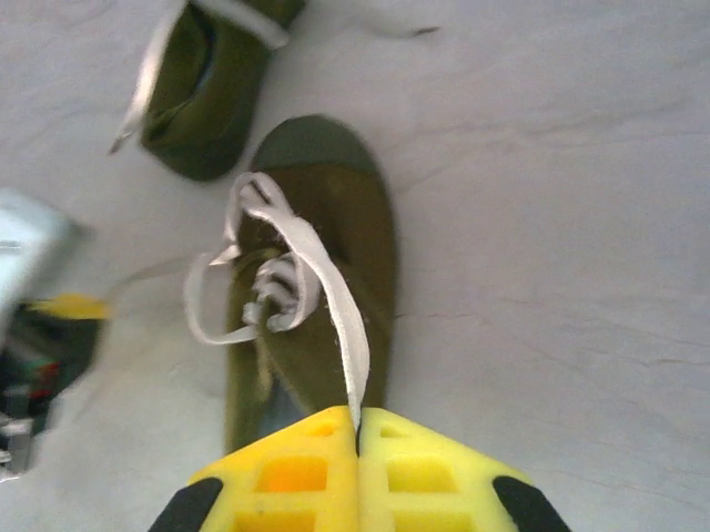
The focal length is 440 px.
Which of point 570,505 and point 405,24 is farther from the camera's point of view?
point 405,24

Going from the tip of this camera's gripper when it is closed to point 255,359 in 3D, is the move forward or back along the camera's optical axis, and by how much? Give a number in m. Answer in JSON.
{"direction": "forward", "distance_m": 0.133}

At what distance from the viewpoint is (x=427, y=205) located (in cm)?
27.5

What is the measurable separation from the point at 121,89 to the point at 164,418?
11.18 inches

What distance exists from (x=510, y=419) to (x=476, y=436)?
2.1 centimetres

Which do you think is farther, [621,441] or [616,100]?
[616,100]

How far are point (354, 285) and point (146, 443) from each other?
18.9 centimetres

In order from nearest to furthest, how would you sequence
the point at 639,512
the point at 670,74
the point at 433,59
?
the point at 639,512 → the point at 670,74 → the point at 433,59

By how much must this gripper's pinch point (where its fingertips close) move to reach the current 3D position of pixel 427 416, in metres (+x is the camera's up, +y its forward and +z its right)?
(-0.049, 0.153, 0.043)

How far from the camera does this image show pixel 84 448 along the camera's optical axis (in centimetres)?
30.6

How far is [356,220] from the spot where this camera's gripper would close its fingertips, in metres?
0.16

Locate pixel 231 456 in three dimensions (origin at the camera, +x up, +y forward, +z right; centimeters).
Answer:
(-3.1, 7.1, -1.9)

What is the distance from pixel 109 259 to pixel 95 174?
0.267 ft

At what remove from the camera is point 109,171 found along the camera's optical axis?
36.1 centimetres

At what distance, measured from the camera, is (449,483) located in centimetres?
6.9

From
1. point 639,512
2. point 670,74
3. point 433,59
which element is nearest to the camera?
point 639,512

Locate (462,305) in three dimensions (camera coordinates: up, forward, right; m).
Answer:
(-0.022, 0.255, 0.066)

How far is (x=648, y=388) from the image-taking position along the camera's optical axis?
0.718ft

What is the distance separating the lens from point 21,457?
0.21 metres

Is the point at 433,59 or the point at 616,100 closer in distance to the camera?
the point at 616,100

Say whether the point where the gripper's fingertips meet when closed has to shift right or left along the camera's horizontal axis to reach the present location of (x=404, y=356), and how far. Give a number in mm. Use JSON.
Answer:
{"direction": "right", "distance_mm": 31}

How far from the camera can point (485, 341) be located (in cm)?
24.6

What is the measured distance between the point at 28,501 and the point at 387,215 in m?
0.33

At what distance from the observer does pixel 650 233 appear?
235 mm

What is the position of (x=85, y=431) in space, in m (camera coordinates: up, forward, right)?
(-0.118, 0.309, -0.189)

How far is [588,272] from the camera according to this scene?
9.42 inches

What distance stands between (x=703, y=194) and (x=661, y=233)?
30mm
